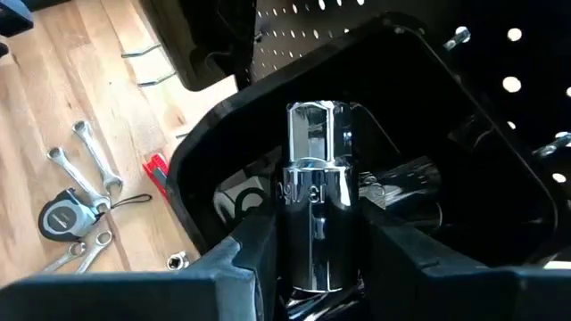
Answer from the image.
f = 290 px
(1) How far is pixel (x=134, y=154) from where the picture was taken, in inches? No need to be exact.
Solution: 19
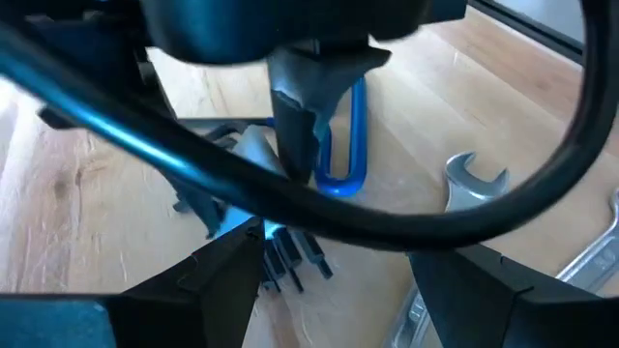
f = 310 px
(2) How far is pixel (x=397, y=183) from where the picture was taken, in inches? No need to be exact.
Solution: 6
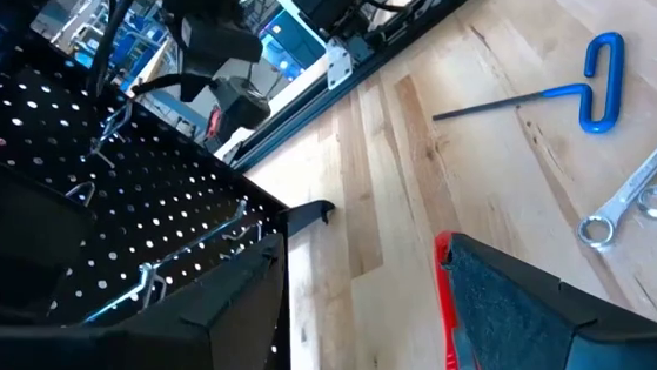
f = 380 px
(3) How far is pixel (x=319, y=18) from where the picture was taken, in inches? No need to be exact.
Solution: 20
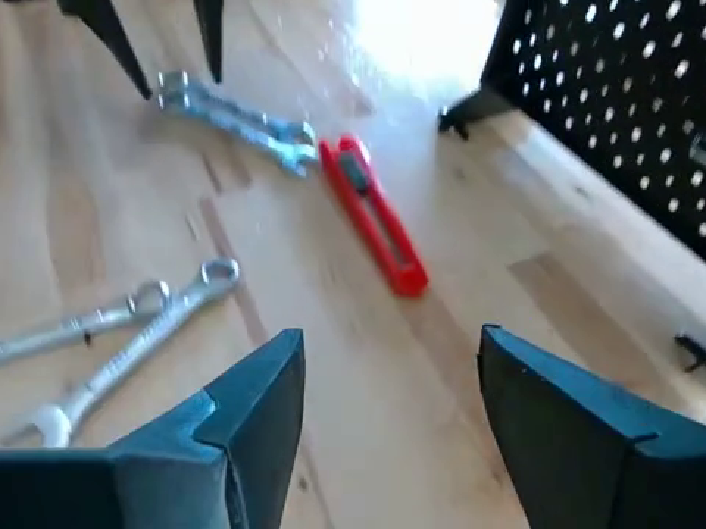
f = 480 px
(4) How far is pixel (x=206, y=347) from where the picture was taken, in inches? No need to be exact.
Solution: 10
